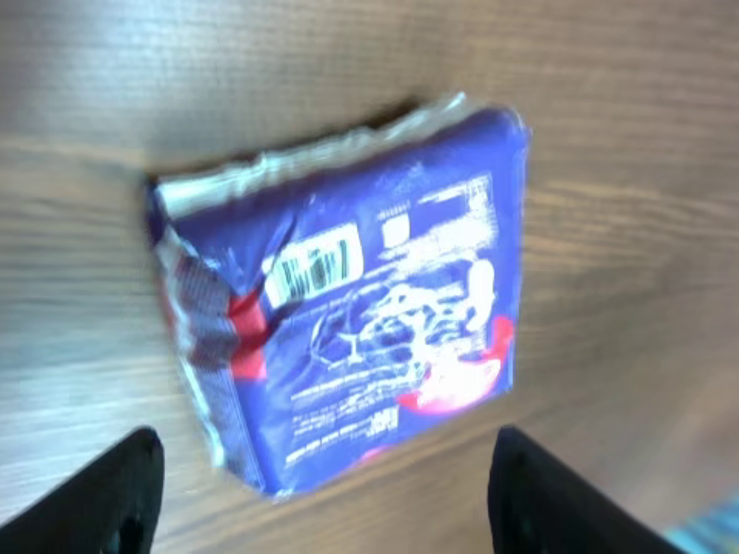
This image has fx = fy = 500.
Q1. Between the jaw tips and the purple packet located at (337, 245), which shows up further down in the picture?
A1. the jaw tips

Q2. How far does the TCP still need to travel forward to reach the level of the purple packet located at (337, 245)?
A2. 6.9 centimeters

